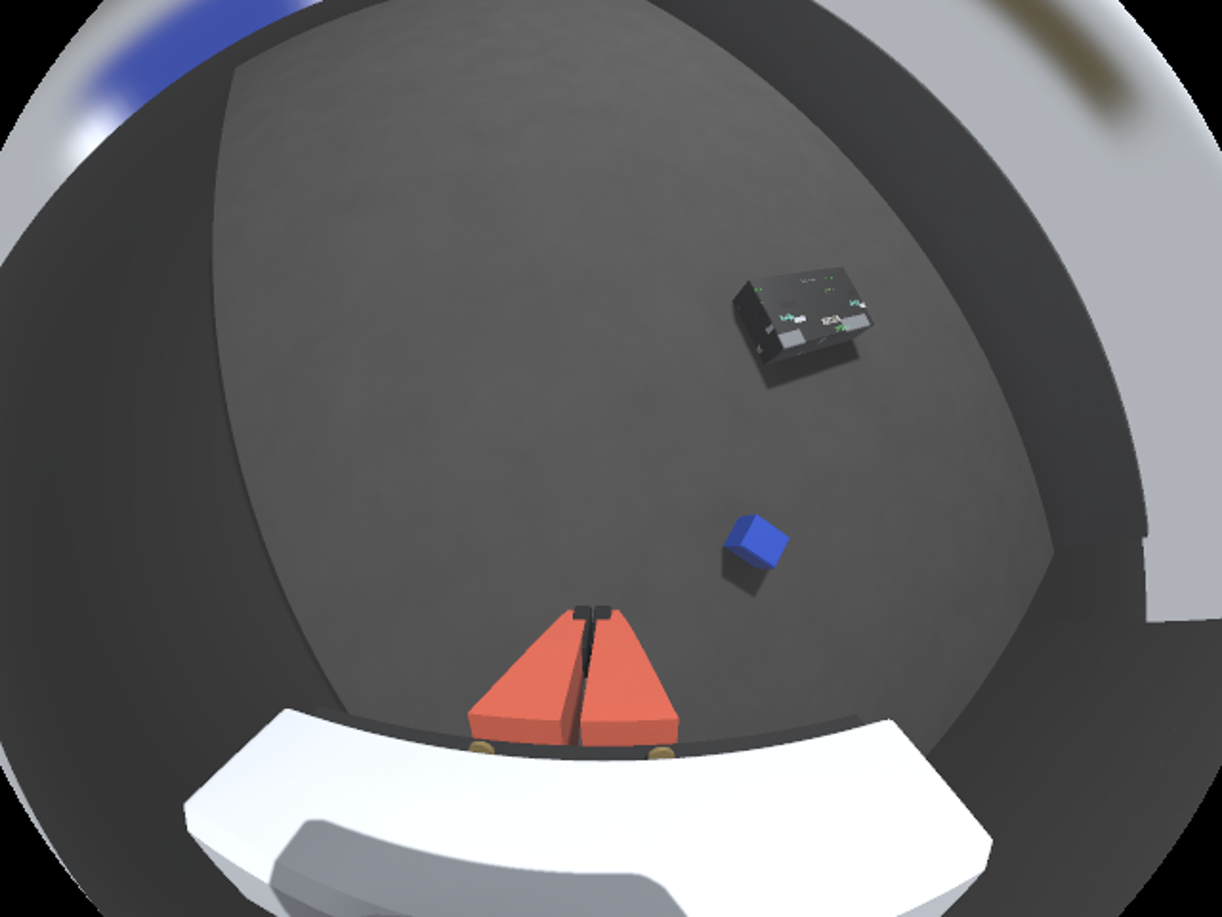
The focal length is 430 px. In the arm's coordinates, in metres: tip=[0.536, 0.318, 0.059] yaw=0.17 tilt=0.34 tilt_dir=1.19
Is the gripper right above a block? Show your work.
Block: at (757, 541)
Going straight down, the gripper lands at: (569, 583)
Gap right in the image ≈ 0.126 m
Gap up in the image ≈ 0.024 m
Image right, in the arm's axes = (cos(yaw), sin(yaw)) = (cos(0.17), sin(0.17)) = (0.986, 0.169)
Image up, in the arm's axes = (-sin(yaw), cos(yaw)) = (-0.169, 0.986)
Move = gap right × image right + gap up × image up = 0.126 × (0.986, 0.169) + 0.024 × (-0.169, 0.986) = (0.120, 0.045) m
Goal = tip + move = (0.536, 0.318) + (0.120, 0.045) = (0.656, 0.363) m
Distance to move = √(0.120² + 0.045²) = 0.128 m
Lined up (within 0.02 m)? 0.128 ≥ 0.02, so no
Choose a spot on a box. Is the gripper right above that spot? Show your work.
Box: at (800, 312)
Going straight down, the gripper lands at: (569, 583)
Gap right in the image ≈ 0.189 m
Gap up in the image ≈ 0.206 m
Image right, in the arm's axes = (cos(yaw), sin(yaw)) = (cos(0.17), sin(0.17)) = (0.986, 0.169)
Image up, in the arm's axes = (-sin(yaw), cos(yaw)) = (-0.169, 0.986)
Move = gap right × image right + gap up × image up = 0.189 × (0.986, 0.169) + 0.206 × (-0.169, 0.986) = (0.152, 0.235) m
Goal = tip + move = (0.536, 0.318) + (0.152, 0.235) = (0.688, 0.553) m
Distance to move = √(0.152² + 0.235²) = 0.280 m
Lined up (within 0.02 m)? 0.280 ≥ 0.02, so no
